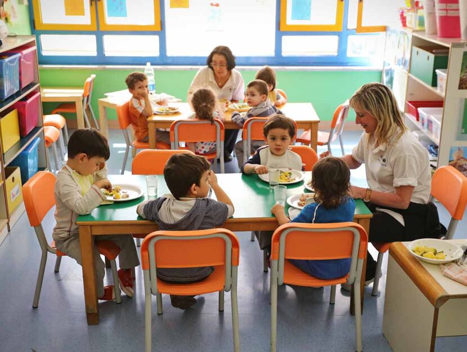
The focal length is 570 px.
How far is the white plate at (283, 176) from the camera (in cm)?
320.9
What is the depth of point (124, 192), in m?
2.988
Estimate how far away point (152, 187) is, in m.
2.916
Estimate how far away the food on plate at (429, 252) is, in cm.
252.5
